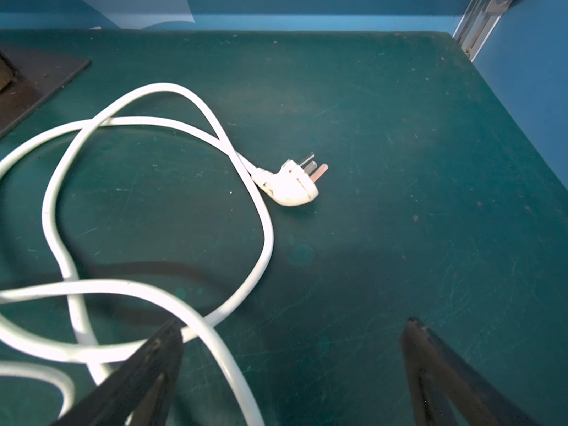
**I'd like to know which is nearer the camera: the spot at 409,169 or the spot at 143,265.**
spot at 143,265

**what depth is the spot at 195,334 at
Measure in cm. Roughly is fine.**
14

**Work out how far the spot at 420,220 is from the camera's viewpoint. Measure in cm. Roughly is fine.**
20

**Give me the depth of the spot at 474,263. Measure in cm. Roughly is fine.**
18

